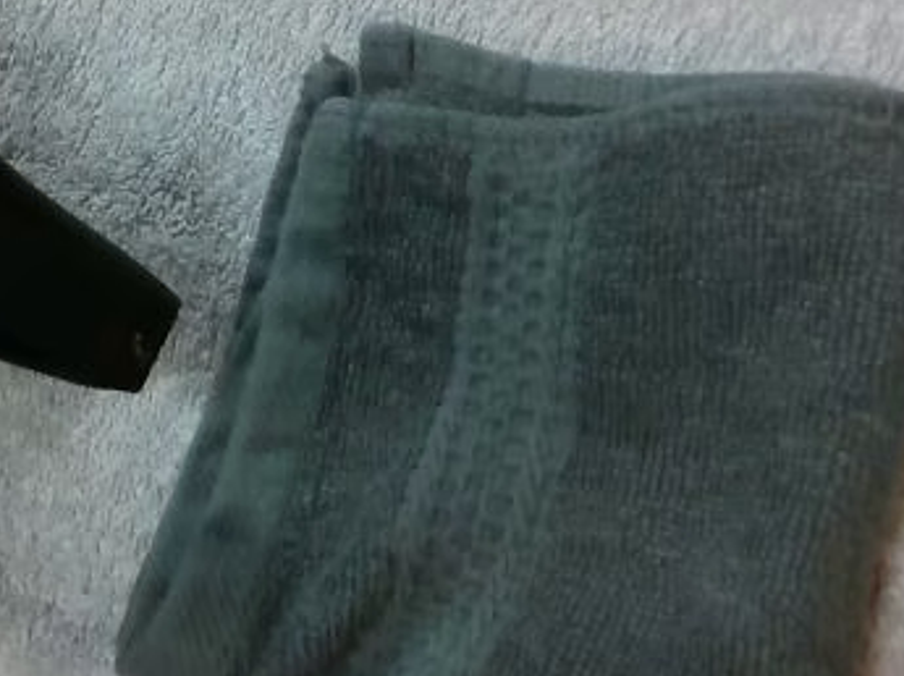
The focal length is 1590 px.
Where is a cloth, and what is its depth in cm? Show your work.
Position in the image: (514, 554)
Endpoints: (230, 346), (886, 520)
Size in the image = √((886 - 230)² + (520 - 346)²) = 679 px
Real size ≈ 14.1 cm
Depth = focal length × real size / size in the image = 1590 × 14.1 / 679 = 33.0 cm
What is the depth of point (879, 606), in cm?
29.1
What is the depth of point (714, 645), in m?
0.292
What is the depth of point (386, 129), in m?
0.344
